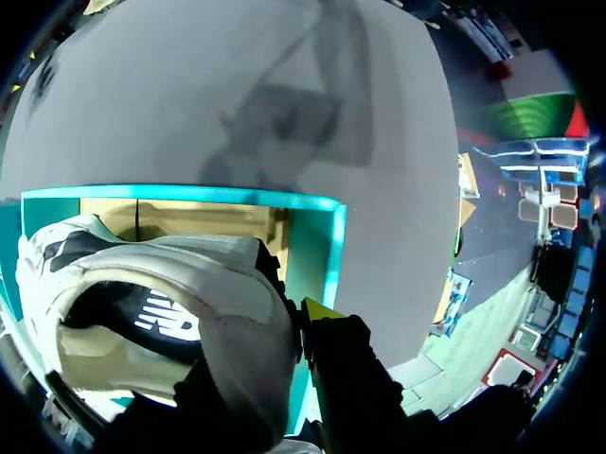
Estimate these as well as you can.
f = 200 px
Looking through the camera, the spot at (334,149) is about 26 cm away.
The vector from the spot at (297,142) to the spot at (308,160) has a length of 3 cm.
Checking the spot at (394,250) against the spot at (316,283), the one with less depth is the spot at (316,283).
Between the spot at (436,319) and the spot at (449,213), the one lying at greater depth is the spot at (436,319).
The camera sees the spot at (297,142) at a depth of 25 cm.
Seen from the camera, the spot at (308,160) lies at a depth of 25 cm.
